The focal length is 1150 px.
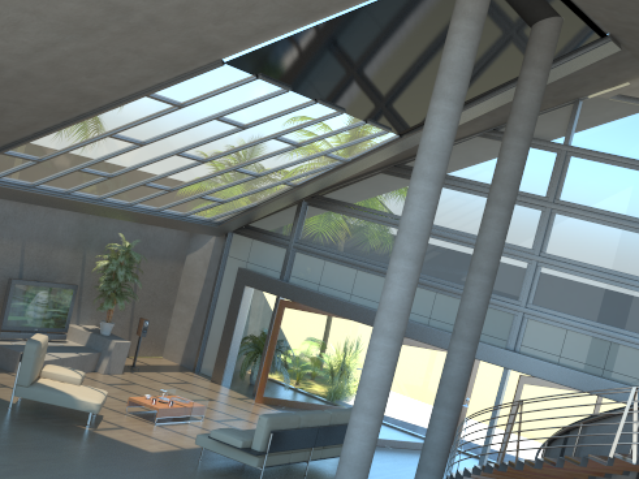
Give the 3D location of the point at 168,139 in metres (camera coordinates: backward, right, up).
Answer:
(-17.07, -2.17, 1.42)

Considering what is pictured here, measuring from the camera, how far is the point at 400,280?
13116 mm

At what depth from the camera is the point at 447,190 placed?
19955 millimetres

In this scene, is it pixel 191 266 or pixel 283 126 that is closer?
pixel 283 126

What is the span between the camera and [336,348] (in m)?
21.9

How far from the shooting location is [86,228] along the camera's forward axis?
21064 millimetres

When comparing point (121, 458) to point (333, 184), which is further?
point (333, 184)

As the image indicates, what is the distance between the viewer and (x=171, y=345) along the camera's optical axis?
2366cm

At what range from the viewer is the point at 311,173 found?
20.0 meters

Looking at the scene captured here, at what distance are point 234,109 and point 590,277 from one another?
6.41m

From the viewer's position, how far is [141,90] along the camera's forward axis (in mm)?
15131

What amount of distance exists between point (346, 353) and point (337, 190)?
10.4ft

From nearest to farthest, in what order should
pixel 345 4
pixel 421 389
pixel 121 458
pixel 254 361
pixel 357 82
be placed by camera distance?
pixel 345 4
pixel 121 458
pixel 357 82
pixel 421 389
pixel 254 361

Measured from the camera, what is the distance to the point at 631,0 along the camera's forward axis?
45.6ft

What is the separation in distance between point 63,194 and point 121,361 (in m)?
3.65

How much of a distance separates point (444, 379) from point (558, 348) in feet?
13.3

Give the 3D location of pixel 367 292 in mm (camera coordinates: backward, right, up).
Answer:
(-20632, 863, -944)

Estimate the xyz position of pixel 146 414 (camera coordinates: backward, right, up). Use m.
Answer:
(-18.07, -2.69, -2.73)

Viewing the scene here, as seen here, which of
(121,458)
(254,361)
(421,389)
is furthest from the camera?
(254,361)

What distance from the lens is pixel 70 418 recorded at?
654 inches

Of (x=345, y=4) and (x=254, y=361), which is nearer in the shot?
(x=345, y=4)

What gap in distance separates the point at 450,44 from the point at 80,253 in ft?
33.3

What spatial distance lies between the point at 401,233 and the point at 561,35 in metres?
4.38
